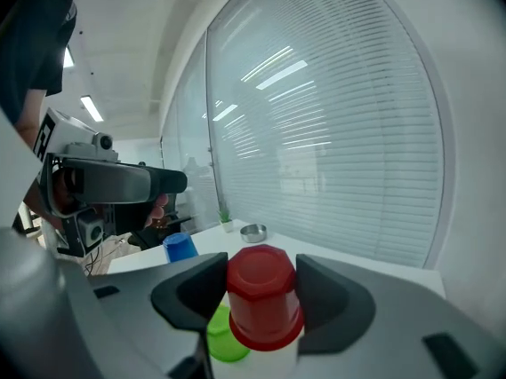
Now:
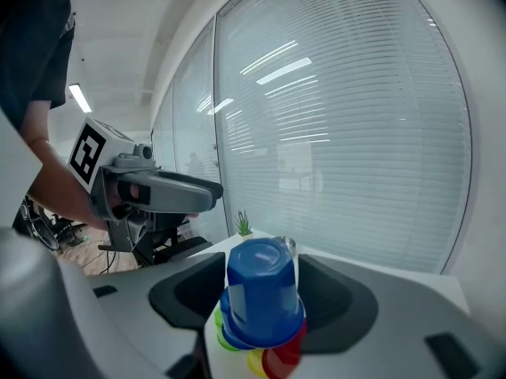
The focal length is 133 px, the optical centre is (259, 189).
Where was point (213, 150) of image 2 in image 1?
[208, 153]
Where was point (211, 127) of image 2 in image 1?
[207, 131]
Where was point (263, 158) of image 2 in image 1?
[246, 155]
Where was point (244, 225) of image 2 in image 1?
[226, 213]
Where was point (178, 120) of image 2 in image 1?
[182, 127]
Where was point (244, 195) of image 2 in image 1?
[234, 190]
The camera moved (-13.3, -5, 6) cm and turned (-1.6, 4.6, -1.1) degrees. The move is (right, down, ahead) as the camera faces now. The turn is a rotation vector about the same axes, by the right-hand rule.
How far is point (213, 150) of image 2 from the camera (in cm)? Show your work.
Match in image 1: (208, 153)
Lens distortion: small
Corrected for the turn = (208, 153) rotated by (1.6, -4.6, 1.1) degrees = (196, 147)
Disparity in x = 196 - 213 = -17 px
Pixels from centre = 196 - 259 = -63 px
Depth = (focal length * move right - pixels from centre * move ahead) / disparity = (133 * (-13.3) - (-63) * 6) / (-17) = (-1768.9 - (-378)) / (-17) = -1390.9 / (-17) = 81.8 cm
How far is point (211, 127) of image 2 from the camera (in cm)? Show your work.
Match in image 1: (207, 131)
Lens distortion: too large to triangulate
Estimated depth: about 78.3 cm
